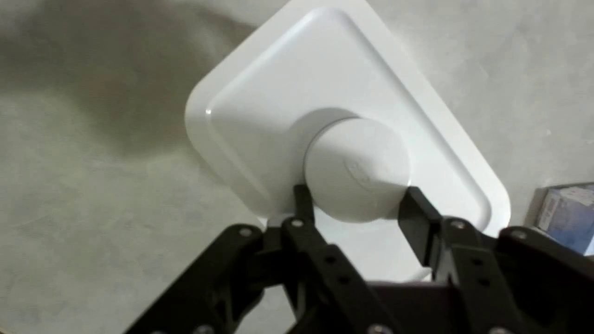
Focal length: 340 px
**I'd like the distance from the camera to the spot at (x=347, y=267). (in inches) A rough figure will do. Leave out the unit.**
4

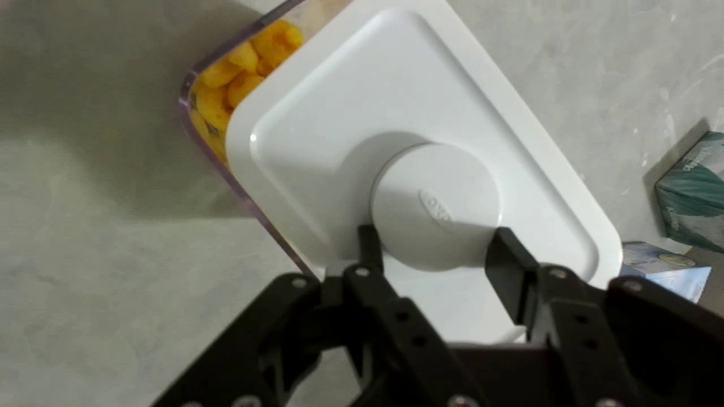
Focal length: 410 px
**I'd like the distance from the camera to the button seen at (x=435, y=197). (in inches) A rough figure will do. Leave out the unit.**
6

